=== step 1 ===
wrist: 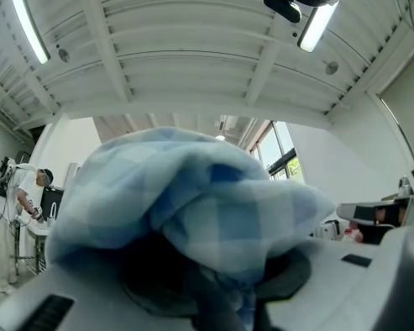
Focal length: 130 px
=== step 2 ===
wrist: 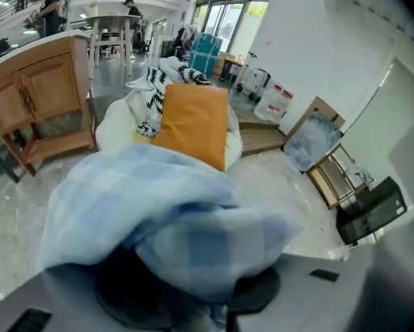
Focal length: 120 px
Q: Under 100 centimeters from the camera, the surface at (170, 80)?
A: Yes.
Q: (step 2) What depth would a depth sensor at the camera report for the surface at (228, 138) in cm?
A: 73 centimeters.
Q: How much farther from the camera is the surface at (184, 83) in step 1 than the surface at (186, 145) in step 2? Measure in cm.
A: 109 centimeters.
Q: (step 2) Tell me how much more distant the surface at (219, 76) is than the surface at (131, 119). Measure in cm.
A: 220 centimeters.
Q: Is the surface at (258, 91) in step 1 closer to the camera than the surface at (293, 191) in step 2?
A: No.
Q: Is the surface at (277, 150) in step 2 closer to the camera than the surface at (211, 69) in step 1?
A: No.
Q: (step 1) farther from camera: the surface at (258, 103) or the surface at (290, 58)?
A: The surface at (258, 103).
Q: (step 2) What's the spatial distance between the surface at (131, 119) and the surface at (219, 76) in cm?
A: 312 centimeters.
